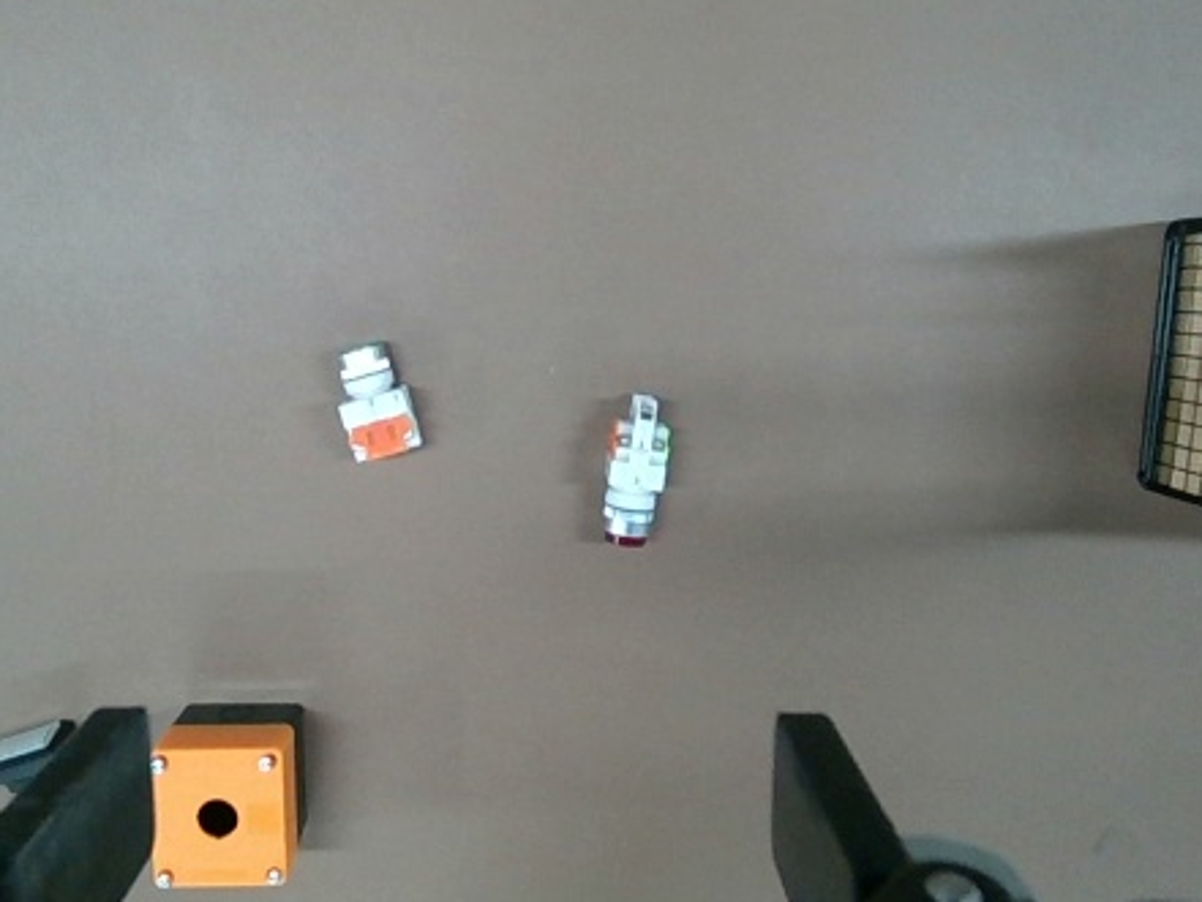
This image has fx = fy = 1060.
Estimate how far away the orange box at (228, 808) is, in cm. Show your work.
True size: about 9.5 cm
Edge pixels: (228, 707), (228, 887)
Size in the image = 887 - 707 = 180 px
Distance from the camera = focal length * true size / size in the image = 1060 * 9.5 / 180 = 55.9 cm
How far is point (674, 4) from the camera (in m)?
0.593
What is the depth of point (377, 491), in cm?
61.2
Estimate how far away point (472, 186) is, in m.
0.598
